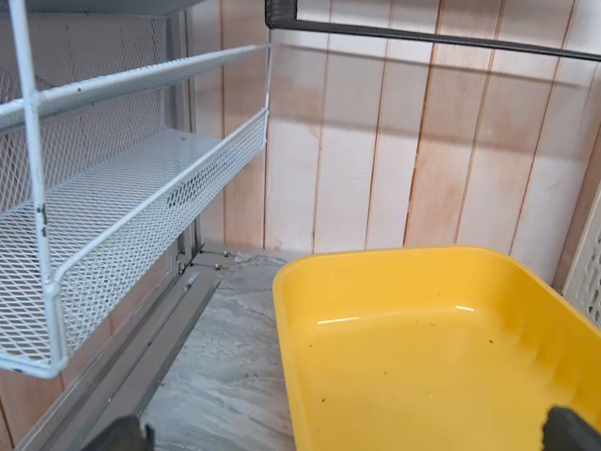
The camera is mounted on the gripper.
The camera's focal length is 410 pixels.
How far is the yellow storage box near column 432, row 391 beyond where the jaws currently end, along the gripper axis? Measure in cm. 17.5 centimetres
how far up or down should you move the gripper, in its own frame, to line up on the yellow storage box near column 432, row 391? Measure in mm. 204 millimetres down
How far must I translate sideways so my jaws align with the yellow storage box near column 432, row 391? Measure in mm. 74 millimetres to the right
